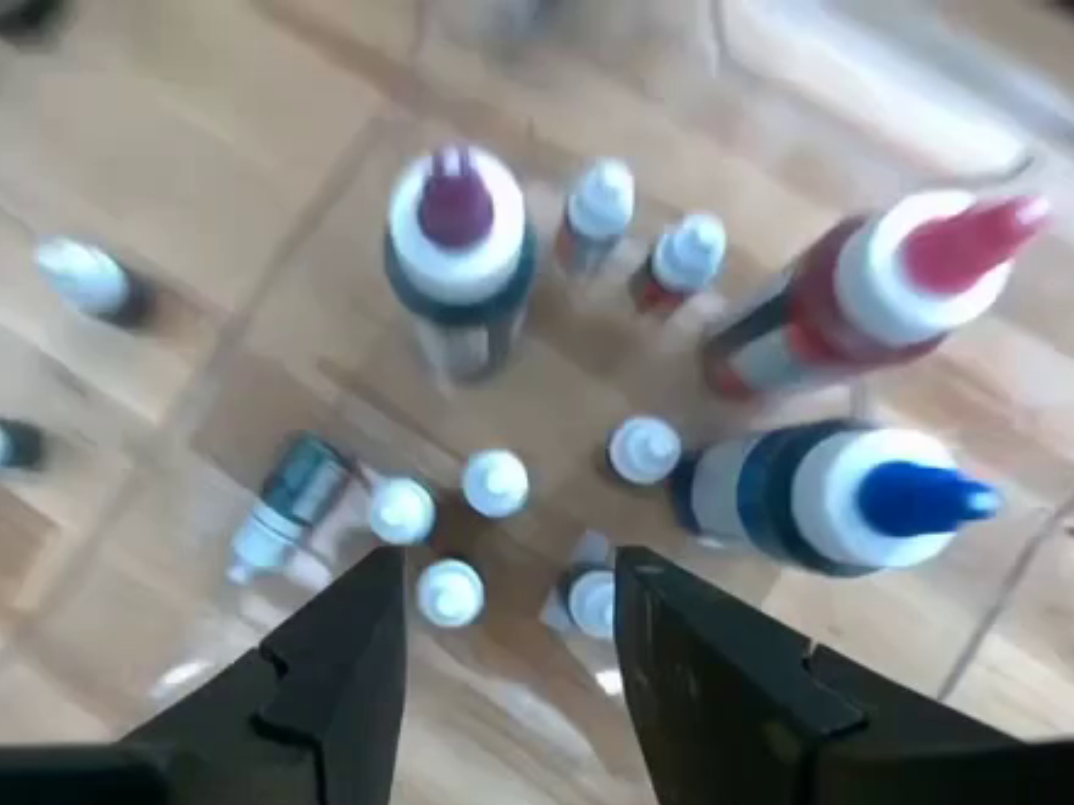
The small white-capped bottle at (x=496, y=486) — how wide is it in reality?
1.8 cm
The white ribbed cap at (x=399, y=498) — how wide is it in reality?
1.7 cm
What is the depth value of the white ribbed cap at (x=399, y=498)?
20.9 cm
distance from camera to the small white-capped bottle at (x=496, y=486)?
20.7 cm
